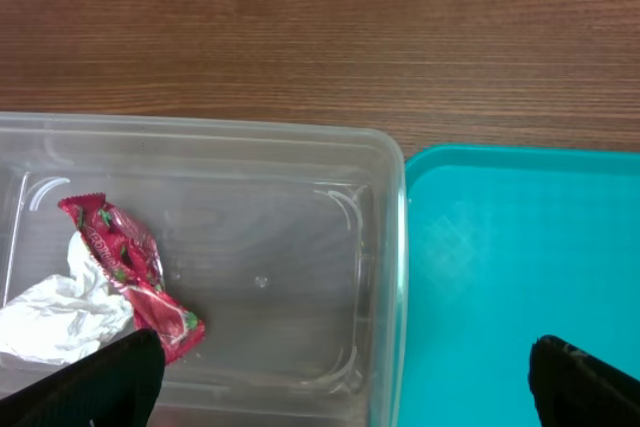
Does reaching the white tissue at [53, 325] mean moving the hand left or right? Answer: left
Check whether the red wrapper at [119, 239] sits less than 48 cm away from the jaw tips. Answer yes or no. Answer: yes
I'd like the distance from the camera to the white tissue at [53, 325]. Answer: about 24.9 cm
